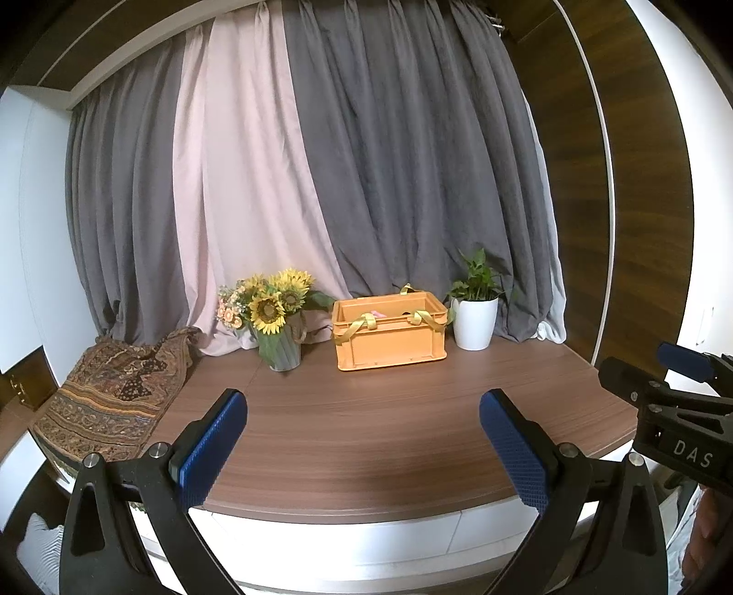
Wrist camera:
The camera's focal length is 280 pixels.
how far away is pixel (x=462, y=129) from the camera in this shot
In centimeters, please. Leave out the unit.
62.8
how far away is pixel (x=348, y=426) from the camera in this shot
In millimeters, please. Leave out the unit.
526
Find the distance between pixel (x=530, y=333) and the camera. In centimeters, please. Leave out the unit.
74.1
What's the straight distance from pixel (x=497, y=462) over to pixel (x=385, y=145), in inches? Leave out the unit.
31.8
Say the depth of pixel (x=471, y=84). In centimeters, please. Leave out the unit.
57.3
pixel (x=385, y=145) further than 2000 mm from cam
No
